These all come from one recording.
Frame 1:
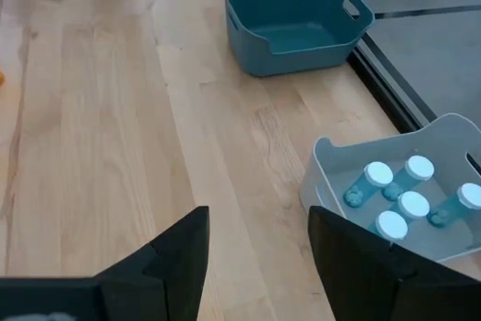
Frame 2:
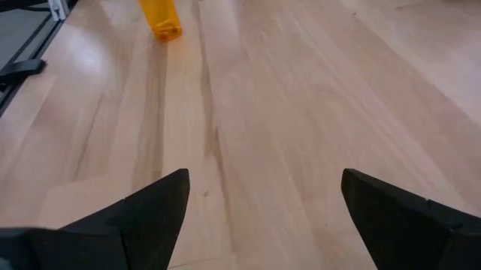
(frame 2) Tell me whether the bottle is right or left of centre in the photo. left
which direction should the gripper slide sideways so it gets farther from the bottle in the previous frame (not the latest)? left
